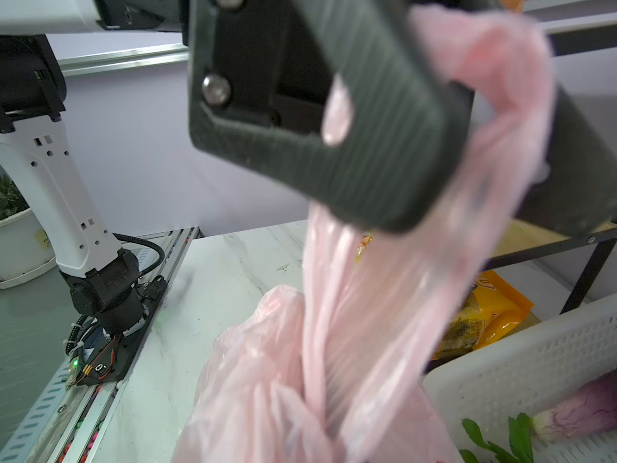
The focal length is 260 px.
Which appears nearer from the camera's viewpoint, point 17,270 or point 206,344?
point 206,344

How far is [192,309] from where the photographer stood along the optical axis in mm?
495

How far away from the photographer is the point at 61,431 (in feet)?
1.165

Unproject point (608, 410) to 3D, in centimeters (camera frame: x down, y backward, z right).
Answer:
(16.5, -25.7, 29.7)

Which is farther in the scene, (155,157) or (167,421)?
(155,157)

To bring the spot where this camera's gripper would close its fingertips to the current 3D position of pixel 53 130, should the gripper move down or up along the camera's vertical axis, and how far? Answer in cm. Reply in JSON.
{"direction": "up", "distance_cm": 15.6}

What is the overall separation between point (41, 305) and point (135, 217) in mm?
266

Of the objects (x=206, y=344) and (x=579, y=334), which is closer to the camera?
(x=579, y=334)

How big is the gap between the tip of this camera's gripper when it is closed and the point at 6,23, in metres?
0.326

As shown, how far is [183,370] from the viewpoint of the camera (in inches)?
15.64

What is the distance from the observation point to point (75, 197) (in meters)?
0.329

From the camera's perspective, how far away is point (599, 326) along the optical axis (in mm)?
273

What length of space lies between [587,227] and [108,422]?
50.8cm

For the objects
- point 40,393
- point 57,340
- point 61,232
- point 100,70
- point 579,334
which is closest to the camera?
point 579,334

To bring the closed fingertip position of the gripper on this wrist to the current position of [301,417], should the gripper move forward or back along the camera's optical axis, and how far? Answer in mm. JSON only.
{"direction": "back", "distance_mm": 29}

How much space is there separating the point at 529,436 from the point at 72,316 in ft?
2.399

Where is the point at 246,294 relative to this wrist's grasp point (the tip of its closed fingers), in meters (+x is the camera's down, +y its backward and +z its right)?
(0.066, -0.413, -0.119)

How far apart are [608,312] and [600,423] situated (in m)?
0.102

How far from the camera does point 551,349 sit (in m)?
0.265

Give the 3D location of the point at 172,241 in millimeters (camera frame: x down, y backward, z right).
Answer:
(24, -699, -364)

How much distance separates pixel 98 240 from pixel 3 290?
0.498m

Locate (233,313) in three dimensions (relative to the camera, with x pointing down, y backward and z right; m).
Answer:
(0.137, -0.475, -0.135)

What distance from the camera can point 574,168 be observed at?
0.064 metres

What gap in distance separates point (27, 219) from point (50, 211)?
0.460 meters

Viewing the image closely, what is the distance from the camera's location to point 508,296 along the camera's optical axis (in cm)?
33.2

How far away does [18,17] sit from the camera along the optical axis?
19.4cm

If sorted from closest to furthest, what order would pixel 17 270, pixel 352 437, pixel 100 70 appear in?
pixel 352 437 < pixel 100 70 < pixel 17 270
